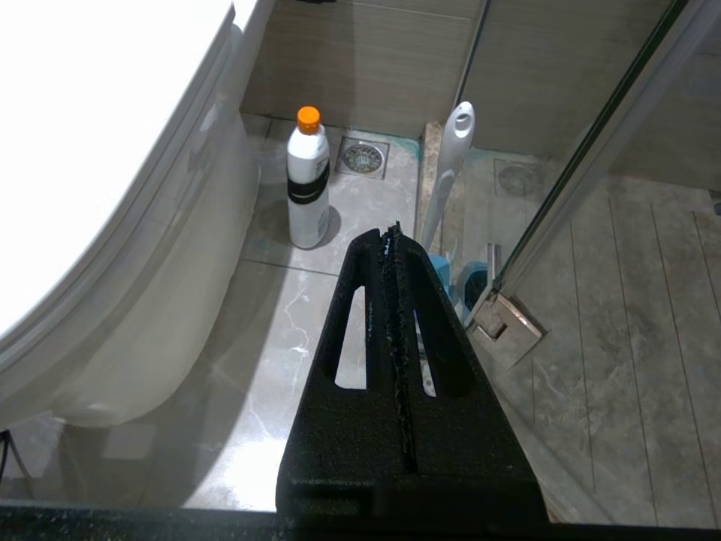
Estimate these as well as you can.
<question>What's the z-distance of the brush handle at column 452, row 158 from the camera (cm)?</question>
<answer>44 centimeters</answer>
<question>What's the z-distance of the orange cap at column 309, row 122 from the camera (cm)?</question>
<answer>64 centimeters</answer>
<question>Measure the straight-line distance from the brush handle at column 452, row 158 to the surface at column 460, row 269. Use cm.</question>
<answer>20 centimeters</answer>
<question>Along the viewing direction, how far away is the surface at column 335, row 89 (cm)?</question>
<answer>92 centimeters</answer>
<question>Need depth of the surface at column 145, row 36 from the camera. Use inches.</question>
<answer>18 inches</answer>
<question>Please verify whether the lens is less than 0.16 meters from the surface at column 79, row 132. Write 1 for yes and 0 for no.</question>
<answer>0</answer>
